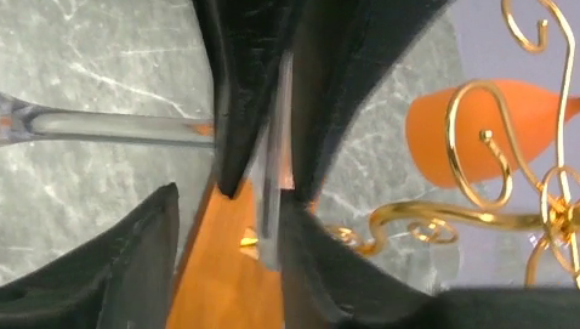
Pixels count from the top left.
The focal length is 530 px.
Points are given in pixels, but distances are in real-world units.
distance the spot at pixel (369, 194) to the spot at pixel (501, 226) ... 340 millimetres
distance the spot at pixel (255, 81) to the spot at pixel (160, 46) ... 450 millimetres
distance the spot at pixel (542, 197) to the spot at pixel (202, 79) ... 356 millimetres
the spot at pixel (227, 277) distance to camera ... 499 millimetres
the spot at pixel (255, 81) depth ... 96 millimetres
